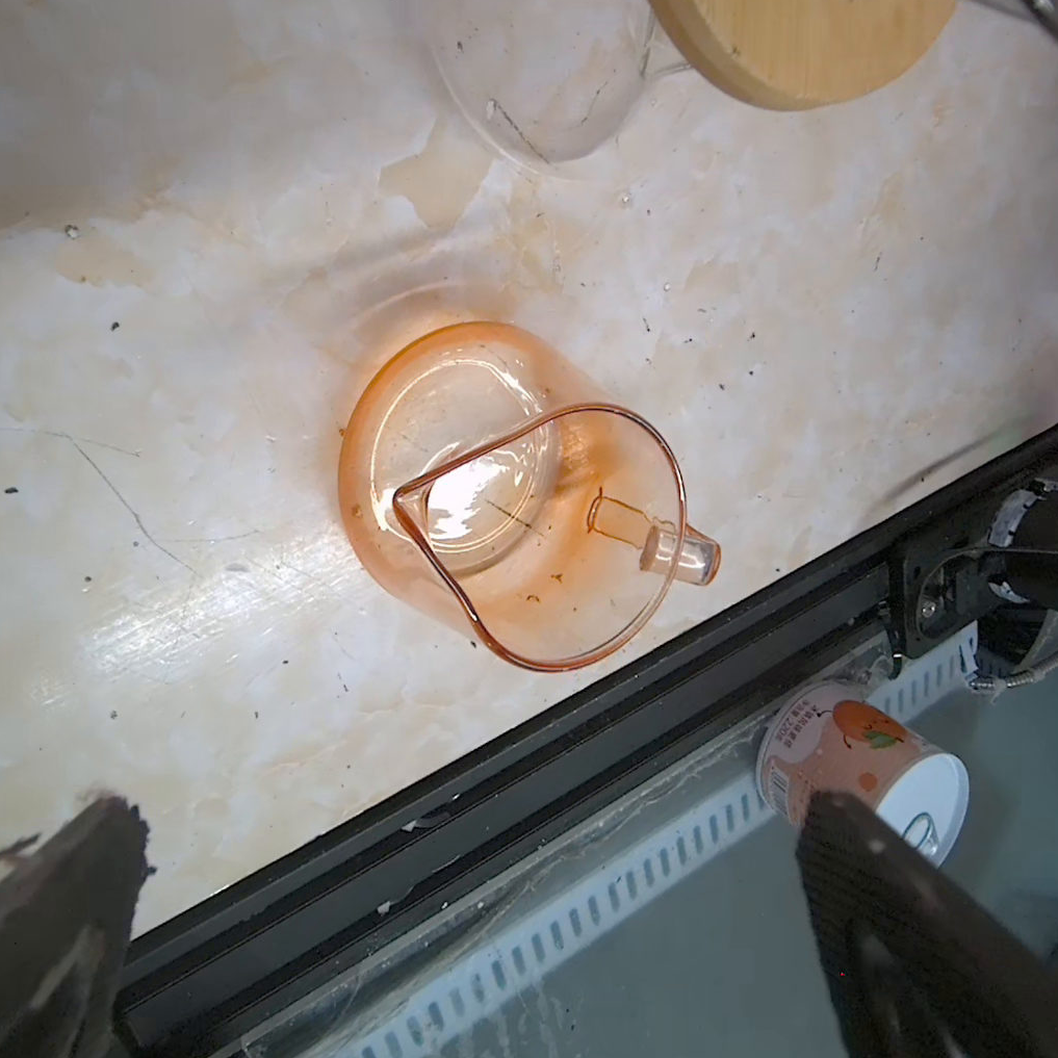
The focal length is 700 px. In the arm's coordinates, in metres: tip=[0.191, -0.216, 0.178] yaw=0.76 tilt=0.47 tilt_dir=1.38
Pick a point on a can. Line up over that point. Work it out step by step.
Can: pixel (833, 743)
Spot straight below the gripper: (275, 505)
Error right in the image ≈ 0.259 m
Error up in the image ≈ -0.134 m
Image right, in the arm's axes = (cos(yaw), sin(yaw)) = (cos(0.76), sin(0.76)) = (0.725, 0.689)
Image up, in the arm's axes = (-sin(yaw), cos(yaw)) = (-0.689, 0.725)
Move = error right × image right + error up × image up = 0.259 × (0.725, 0.689) + (-0.134) × (-0.689, 0.725) = (0.280, 0.081) m
Goal = tip + move = (0.191, -0.216) + (0.280, 0.081) = (0.471, -0.135) m
Length of the move = √(0.280² + 0.081²) = 0.291 m
Already lined up (within 0.02 m)? 0.291 ≥ 0.02, so no
